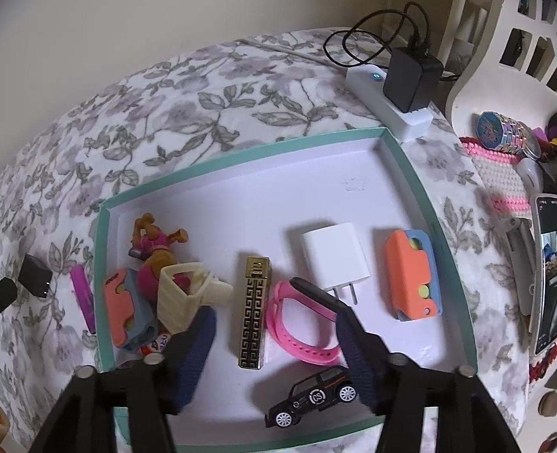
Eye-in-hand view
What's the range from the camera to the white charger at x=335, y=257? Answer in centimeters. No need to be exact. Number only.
17
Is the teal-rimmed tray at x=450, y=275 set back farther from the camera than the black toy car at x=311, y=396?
Yes.
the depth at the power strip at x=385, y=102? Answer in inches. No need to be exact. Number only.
9
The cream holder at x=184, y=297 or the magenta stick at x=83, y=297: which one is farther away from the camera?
magenta stick
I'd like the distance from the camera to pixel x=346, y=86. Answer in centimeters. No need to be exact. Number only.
28
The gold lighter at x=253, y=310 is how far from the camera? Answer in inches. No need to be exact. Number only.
6
